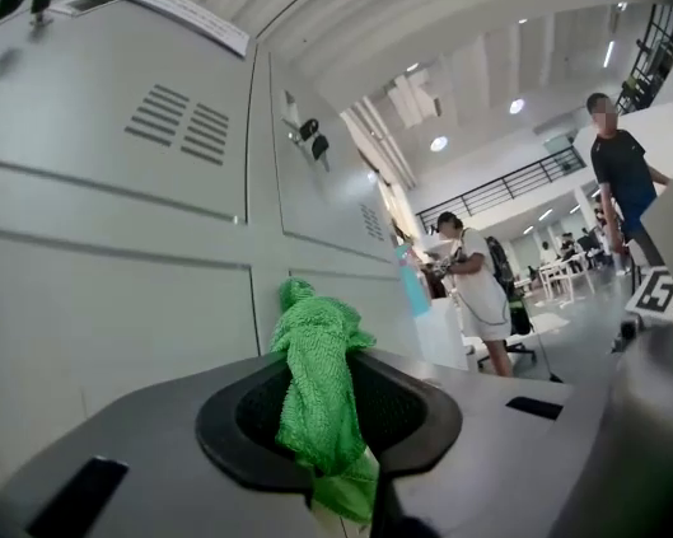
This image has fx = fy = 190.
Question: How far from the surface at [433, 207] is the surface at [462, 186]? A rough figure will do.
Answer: 118 centimeters

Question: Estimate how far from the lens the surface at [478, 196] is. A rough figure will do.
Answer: 512 centimeters

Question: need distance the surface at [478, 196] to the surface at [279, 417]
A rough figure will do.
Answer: 715 centimeters

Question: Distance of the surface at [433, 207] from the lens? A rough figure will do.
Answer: 601 centimeters

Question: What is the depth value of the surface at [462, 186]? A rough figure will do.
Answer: 528 centimeters

